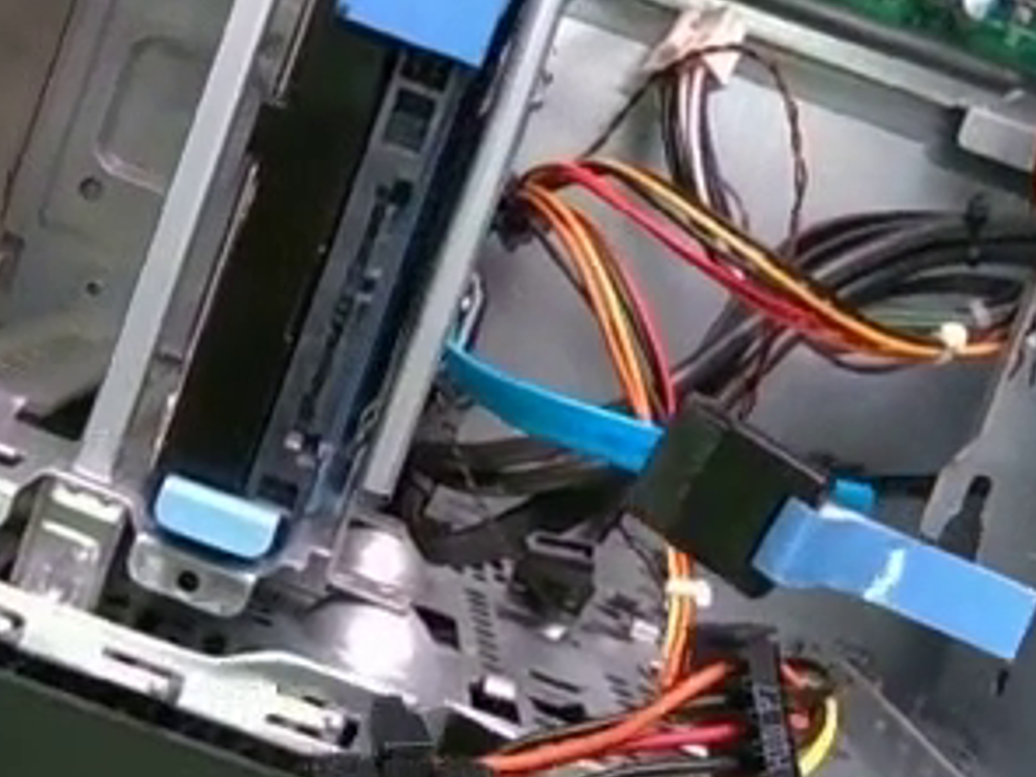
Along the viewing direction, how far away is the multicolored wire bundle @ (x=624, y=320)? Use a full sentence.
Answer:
Measured from the camera, the multicolored wire bundle @ (x=624, y=320) is 27.8 cm away.
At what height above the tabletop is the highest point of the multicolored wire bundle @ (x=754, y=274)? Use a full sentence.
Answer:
The top of the multicolored wire bundle @ (x=754, y=274) is 7.2 cm above the tabletop.
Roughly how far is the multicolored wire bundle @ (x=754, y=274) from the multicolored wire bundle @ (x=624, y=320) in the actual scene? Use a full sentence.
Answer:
The multicolored wire bundle @ (x=754, y=274) and the multicolored wire bundle @ (x=624, y=320) sit about 2.7 cm from each other.
